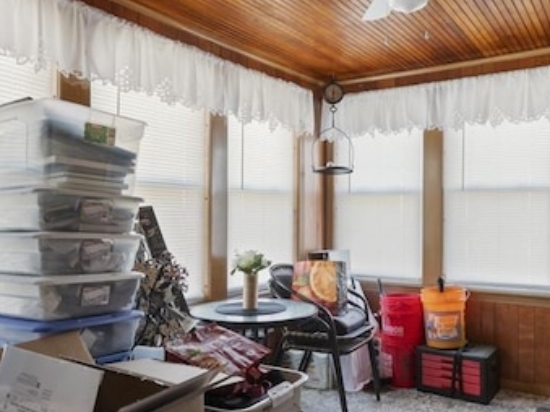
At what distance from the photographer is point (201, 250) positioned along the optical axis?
3580 mm

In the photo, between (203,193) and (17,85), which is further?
(203,193)

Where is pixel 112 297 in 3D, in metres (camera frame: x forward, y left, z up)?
(2.23, 0.66, -0.38)

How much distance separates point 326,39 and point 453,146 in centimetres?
127

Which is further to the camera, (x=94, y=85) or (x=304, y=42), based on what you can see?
(x=304, y=42)

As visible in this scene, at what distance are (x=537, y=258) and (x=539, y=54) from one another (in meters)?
1.44

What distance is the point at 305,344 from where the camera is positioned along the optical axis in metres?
3.23

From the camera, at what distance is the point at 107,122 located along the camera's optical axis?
2.25 m

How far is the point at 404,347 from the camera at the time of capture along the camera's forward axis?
3.64 meters

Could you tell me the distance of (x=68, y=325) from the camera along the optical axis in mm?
2059

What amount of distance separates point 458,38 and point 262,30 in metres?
1.30

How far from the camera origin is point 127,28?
2.94m

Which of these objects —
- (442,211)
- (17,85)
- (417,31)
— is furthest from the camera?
(442,211)

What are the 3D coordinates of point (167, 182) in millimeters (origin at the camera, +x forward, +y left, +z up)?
(3349, 652, 147)

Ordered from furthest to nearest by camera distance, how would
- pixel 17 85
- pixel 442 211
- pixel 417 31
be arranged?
1. pixel 442 211
2. pixel 417 31
3. pixel 17 85

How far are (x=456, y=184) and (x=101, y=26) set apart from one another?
2614 millimetres

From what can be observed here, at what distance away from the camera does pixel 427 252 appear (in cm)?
394

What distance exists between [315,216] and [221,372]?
2.89m

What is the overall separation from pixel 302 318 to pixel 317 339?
0.51 metres

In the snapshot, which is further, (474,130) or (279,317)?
(474,130)

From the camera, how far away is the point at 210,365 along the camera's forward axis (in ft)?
5.74

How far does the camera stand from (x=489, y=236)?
3691 millimetres

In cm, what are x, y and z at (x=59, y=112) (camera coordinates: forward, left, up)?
(210, 81, 36)
